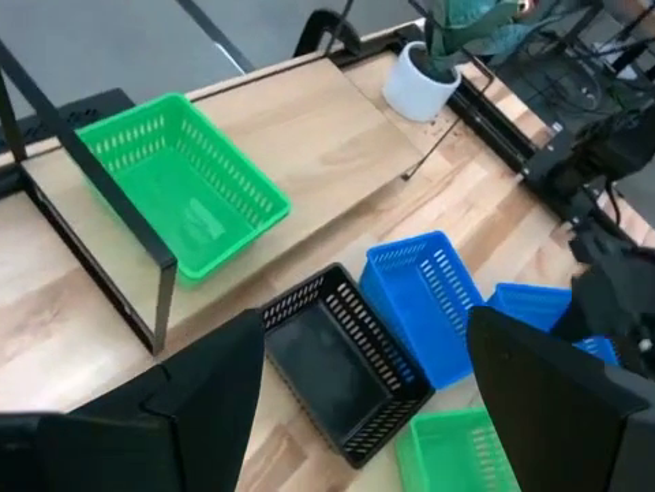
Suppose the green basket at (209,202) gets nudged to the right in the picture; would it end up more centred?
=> yes
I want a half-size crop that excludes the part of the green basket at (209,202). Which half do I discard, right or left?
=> left
